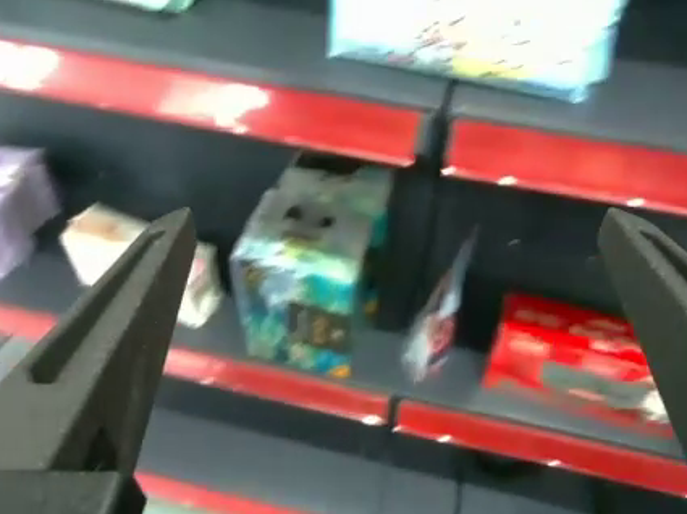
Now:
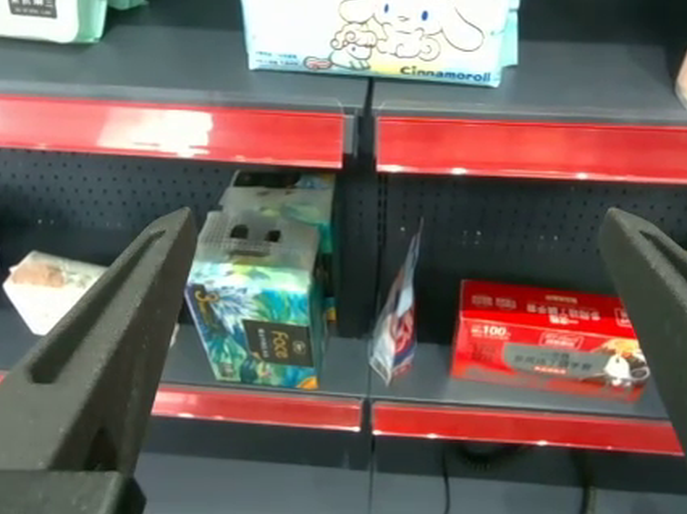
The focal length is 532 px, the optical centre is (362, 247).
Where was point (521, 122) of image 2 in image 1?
[600, 143]
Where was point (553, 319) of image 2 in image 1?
[597, 344]
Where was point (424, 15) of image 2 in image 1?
[515, 23]
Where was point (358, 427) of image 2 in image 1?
[379, 421]
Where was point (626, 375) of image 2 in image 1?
[664, 413]
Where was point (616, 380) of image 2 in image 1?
[653, 416]
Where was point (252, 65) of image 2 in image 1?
[333, 52]
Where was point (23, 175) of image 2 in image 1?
[93, 130]
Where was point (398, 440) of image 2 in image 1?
[415, 439]
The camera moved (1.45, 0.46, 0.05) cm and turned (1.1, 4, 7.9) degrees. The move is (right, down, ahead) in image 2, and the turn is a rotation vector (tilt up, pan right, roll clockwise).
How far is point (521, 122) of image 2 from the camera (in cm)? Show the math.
Match in image 1: (600, 143)
Lens distortion: small
With the camera's turn undone = (600, 143) rotated by (-1.1, -4, -7.9) degrees = (541, 128)
Disparity in x = 541 - 521 = 20 px
Pixels from centre = 541 - 362 = 179 px
Depth = (focal length * move right - pixels from centre * move ahead) / disparity = (532 * 1.45 - 179 * 0.05) / 20 = (771.4 - 8.95) / 20 = 762.45 / 20 = 38.1 cm
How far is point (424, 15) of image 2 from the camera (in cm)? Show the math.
Match in image 1: (515, 23)
Lens distortion: small
With the camera's turn undone = (515, 23) rotated by (-1.1, -4, -7.9) degrees = (444, 22)
Disparity in x = 444 - 424 = 20 px
Pixels from centre = 444 - 362 = 82 px
Depth = (focal length * move right - pixels from centre * move ahead) / disparity = (532 * 1.45 - 82 * 0.05) / 20 = (771.4 - 4.1) / 20 = 767.3 / 20 = 38.4 cm
